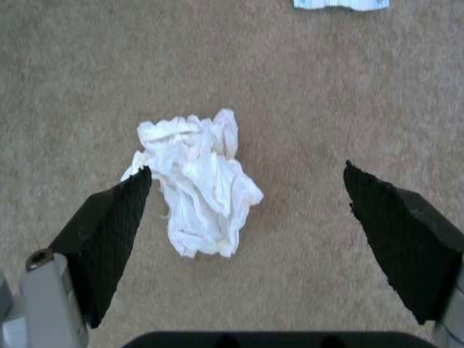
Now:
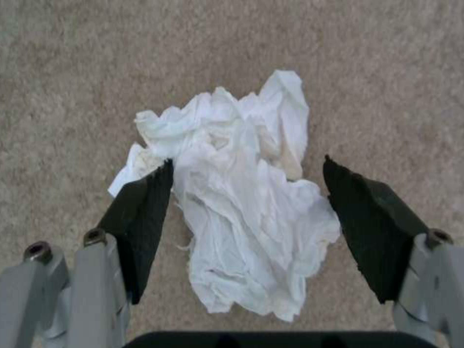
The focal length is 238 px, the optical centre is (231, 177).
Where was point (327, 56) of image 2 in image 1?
[256, 100]
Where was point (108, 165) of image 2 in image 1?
[119, 166]
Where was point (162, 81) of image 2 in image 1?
[153, 115]
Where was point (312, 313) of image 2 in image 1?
[246, 263]
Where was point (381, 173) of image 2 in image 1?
[291, 174]
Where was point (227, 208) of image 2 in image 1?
[189, 191]
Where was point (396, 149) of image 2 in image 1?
[301, 159]
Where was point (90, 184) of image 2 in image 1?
[108, 177]
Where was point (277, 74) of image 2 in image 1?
[223, 111]
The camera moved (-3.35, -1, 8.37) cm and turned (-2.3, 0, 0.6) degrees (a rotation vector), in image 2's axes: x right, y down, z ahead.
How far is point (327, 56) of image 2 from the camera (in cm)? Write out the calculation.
Match in image 1: (256, 100)
Lens distortion: small, but non-square pixels can throw off triangulation
Depth by eye ≈ 13.8 cm
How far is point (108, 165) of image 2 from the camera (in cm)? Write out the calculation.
Match in image 1: (119, 166)
Lens distortion: small
Without the rotation = (119, 166) rotated by (2.3, 0, -0.6) degrees = (119, 158)
Parallax in x = 119 - 108 = 11 px
Pixels from centre = 119 - 231 = -112 px
Depth = (focal length * move right - pixels from centre * move ahead) / parallax = (238 * (-3.35) - (-112) * 8.37) / 11 = (-797.3 - (-937.44)) / 11 = 140.14 / 11 = 12.7 cm
